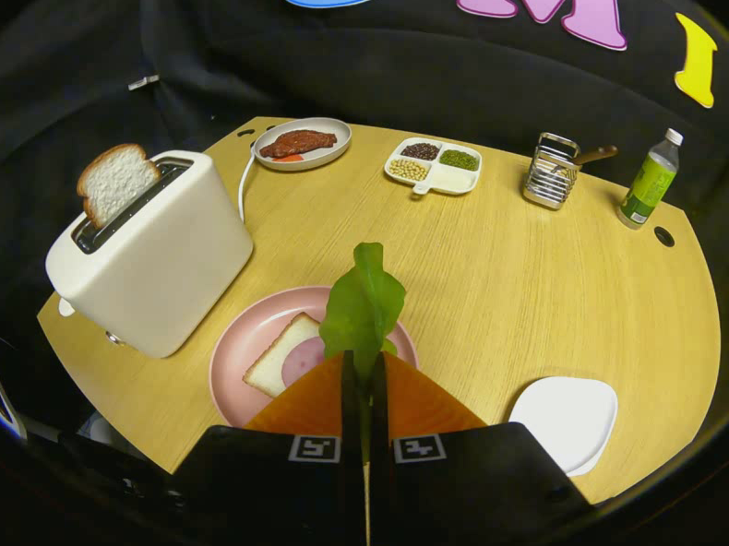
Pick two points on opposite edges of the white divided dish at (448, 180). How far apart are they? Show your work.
Actual span ≈ 15.9 cm
Edge pixels: (387, 158), (478, 177)
Span in the image = sqrt((478 - 387)^2 + (177 - 158)^2) = 93 px
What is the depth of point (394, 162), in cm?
50.1
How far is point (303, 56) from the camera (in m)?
0.573
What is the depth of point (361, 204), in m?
0.444
